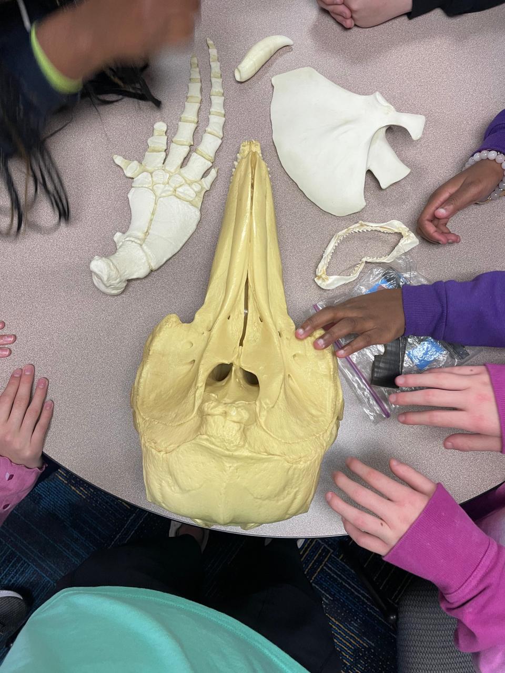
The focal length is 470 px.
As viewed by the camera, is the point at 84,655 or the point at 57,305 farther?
the point at 57,305

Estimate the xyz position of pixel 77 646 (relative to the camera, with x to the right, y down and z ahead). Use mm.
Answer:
(-191, 338, 516)

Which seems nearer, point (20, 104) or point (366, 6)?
point (20, 104)

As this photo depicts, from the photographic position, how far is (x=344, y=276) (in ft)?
2.93

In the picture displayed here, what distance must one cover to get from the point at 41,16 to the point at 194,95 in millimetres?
282

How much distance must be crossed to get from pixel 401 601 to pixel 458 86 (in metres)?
1.12

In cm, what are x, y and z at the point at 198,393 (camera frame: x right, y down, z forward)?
(-8, 8, 71)

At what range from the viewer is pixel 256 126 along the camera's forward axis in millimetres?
929

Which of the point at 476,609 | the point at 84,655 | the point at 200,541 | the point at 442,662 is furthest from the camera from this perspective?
the point at 200,541

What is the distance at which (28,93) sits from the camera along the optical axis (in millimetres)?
754

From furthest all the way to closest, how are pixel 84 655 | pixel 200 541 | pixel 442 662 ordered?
1. pixel 200 541
2. pixel 442 662
3. pixel 84 655

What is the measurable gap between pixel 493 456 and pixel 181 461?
536mm

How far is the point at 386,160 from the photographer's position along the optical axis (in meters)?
0.91

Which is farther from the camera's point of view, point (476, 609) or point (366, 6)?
point (366, 6)

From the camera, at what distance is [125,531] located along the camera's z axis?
136 centimetres

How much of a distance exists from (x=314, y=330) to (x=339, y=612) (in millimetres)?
955

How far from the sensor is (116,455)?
0.82m

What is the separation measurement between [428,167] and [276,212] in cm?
31

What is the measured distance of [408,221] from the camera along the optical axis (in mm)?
910

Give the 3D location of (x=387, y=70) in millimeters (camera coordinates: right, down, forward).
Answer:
(271, -534, 947)

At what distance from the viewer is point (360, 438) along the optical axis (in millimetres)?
834

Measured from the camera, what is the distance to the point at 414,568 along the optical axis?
737 mm

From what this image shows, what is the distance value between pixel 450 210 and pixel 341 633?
1152mm
